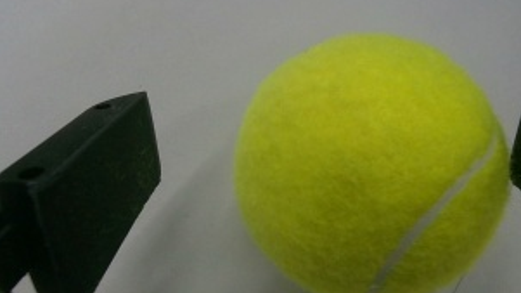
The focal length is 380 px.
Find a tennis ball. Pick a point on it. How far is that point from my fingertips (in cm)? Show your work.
Where the fingertips would meet: at (326, 124), depth ≈ 10.8 cm
Tennis ball: at (373, 162), depth ≈ 6.4 cm
Forward = object depth − fingertip depth = 6.4 − 10.8 = -4.4 cm
Right of the fingertips ≈ 0.6 cm
Down from the fingertips ≈ 0.8 cm
Straight-line distance = √(forward² + right² + down²) = √((-4.4)² + 0.6² + 0.8²) = 4.5 cm
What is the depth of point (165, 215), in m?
0.116
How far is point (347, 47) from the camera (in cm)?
7.6
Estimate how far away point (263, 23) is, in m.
0.149
